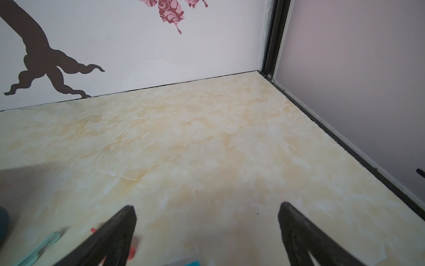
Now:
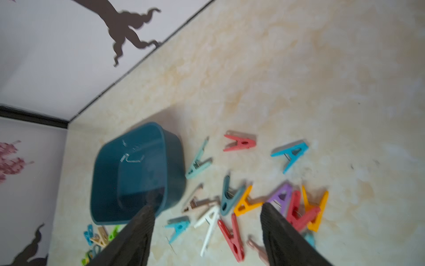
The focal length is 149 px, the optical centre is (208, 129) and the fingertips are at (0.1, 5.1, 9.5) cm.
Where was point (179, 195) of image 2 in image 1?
out of view
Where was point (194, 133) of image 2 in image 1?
[49, 216]
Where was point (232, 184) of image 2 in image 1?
out of view
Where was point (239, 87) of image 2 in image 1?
[146, 164]
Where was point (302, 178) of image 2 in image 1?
out of view
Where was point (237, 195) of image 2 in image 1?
out of view
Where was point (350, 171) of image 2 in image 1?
out of view
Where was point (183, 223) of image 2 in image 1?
out of view
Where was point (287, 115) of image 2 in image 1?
[188, 213]
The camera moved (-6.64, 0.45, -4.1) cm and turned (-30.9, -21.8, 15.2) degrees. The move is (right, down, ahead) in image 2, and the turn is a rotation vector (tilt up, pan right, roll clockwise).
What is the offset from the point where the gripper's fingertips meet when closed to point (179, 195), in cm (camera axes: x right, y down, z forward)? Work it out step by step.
In image 1: out of view, so can't triangulate
Estimated depth: about 27.4 cm
Right of the camera: about -5.3 cm
Down from the camera: about 11.3 cm
Offset = (right, down, depth) - fingertips = (-5.3, 11.3, 27.4) - (0.1, 5.1, 9.5) = (-5.4, 6.2, 17.9) cm
Between the fingers? no
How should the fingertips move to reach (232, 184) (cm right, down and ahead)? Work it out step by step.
In image 1: out of view, so can't triangulate
Estimated depth: about 26.1 cm
Right of the camera: about 4.2 cm
Down from the camera: about 8.9 cm
Offset = (right, down, depth) - fingertips = (4.2, 8.9, 26.1) - (0.1, 5.1, 9.5) = (4.1, 3.8, 16.6) cm
Between the fingers? no
